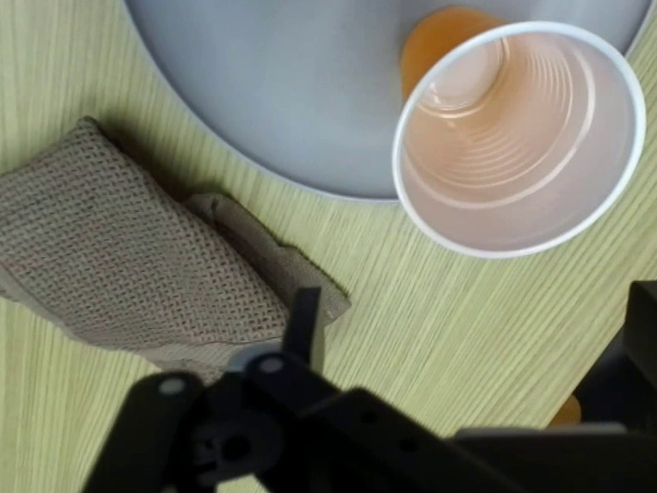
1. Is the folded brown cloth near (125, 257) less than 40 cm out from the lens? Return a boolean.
True
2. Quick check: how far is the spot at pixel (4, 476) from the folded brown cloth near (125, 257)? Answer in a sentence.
The straight-line distance between the spot at pixel (4, 476) and the folded brown cloth near (125, 257) is 28.8 cm.
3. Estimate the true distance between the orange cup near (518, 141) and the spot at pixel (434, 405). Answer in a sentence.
The Euclidean distance from the orange cup near (518, 141) to the spot at pixel (434, 405) measures 25.0 cm.
